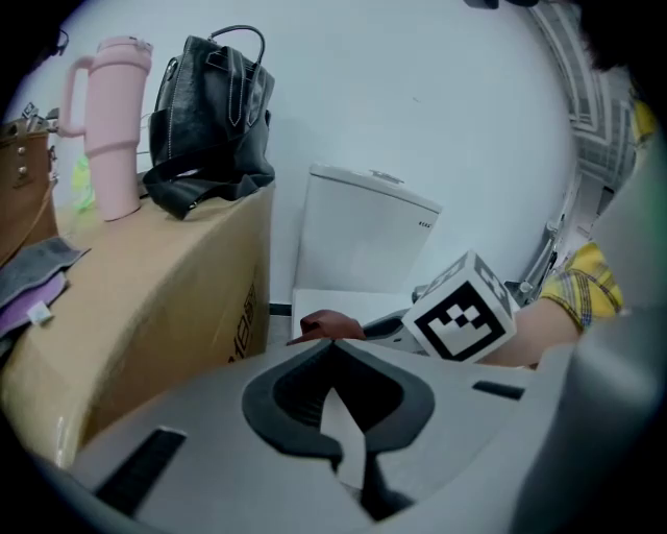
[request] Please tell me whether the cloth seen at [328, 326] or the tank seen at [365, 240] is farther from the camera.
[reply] The tank.
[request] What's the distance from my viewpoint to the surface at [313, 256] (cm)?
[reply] 38.3 centimetres.
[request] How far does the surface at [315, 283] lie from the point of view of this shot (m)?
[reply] 0.429 metres.
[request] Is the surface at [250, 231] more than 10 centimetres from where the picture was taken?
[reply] Yes.
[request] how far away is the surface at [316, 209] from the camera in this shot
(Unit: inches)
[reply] 12.6 inches.
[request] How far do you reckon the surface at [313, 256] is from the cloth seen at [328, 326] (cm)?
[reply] 20.9 centimetres.
